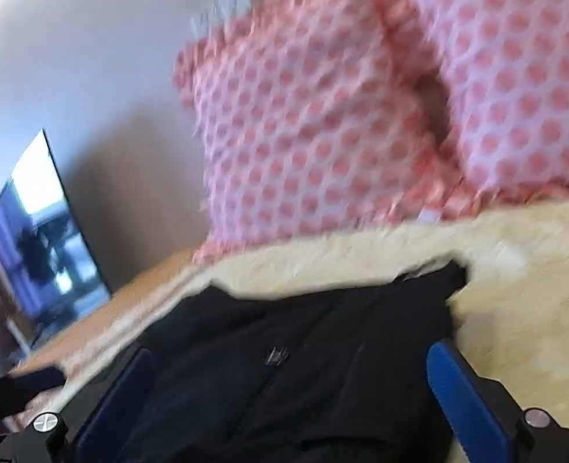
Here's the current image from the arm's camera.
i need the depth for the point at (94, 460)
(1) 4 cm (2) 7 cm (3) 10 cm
(2)
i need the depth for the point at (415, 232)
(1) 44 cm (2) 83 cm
(1)
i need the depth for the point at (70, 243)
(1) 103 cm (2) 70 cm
(1)
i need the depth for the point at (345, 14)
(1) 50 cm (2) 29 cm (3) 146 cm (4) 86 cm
(1)
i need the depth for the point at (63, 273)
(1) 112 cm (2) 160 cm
(1)
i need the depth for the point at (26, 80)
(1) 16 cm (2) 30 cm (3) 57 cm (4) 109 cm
(4)
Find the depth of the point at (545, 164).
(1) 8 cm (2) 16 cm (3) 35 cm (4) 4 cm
(3)
